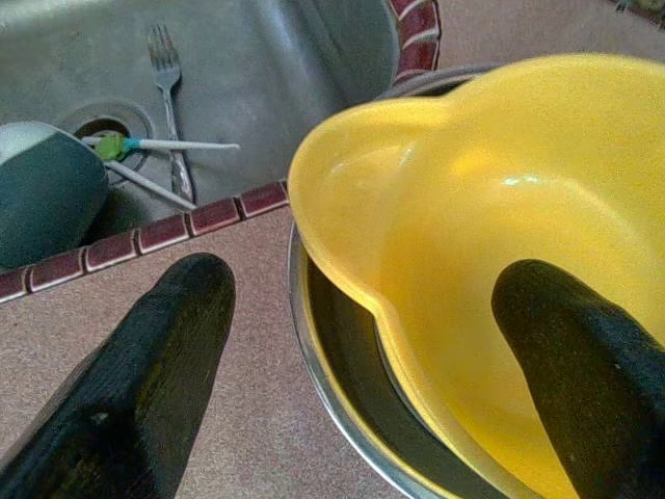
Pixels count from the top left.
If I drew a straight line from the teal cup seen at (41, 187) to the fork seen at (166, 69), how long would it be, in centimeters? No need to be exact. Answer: 16 centimeters
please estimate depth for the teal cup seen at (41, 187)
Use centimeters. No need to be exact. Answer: 26 centimeters
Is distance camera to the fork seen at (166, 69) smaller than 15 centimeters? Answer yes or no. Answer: no
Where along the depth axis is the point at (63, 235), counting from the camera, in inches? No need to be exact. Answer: 11 inches
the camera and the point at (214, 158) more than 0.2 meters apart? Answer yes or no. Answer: yes
